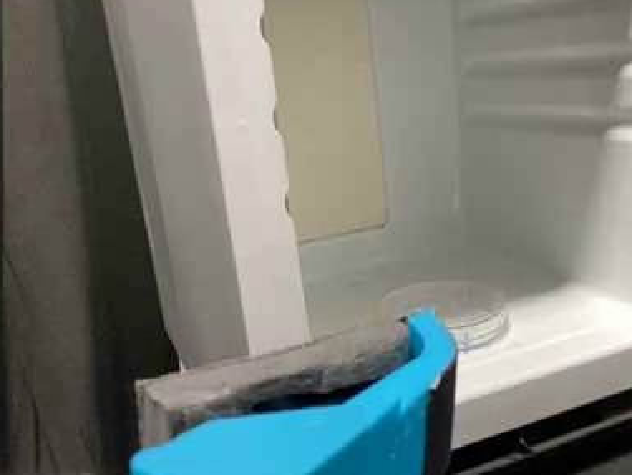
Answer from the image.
Of the two, the surface at [234, 132] and the surface at [85, 138], the farther is the surface at [85, 138].
From the lens, the surface at [455, 176] is about 70 centimeters away.
In this image, the depth of the surface at [325, 34] is roughly 62 centimeters.
In the comparison between the surface at [97, 440] and the surface at [382, 113], the closer to the camera is the surface at [382, 113].
Measured from the camera, the surface at [52, 205] is 81 centimeters away.
